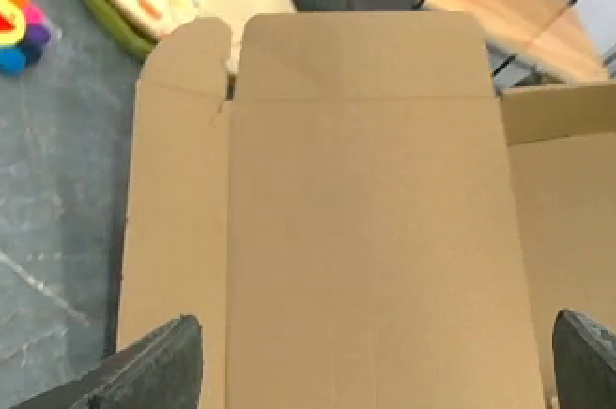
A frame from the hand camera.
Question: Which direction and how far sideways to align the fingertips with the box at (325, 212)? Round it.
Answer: 3 cm to the left

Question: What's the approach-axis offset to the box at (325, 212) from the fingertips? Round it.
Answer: 19 cm

